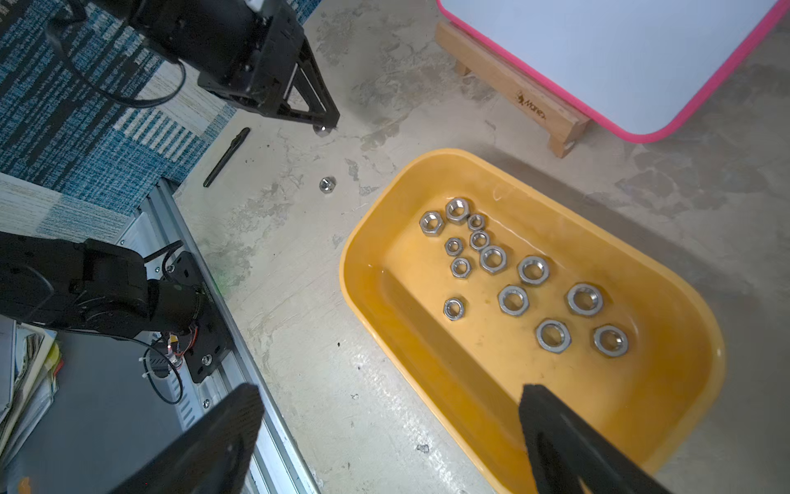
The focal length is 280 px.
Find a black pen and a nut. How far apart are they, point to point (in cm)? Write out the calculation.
Black pen: pixel (240, 138), depth: about 50.8 cm
Nut: pixel (432, 217), depth: about 30.7 cm
Difference in the image plane: about 35.6 cm
Depth difference = 50.8 - 30.7 = 20.1 cm
Total distance = sqrt(difference in the image plane^2 + depth difference^2) = sqrt(35.6^2 + 20.1^2) = 40.9 cm
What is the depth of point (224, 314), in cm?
40.0
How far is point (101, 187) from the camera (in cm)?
53.5
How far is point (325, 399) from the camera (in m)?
0.304
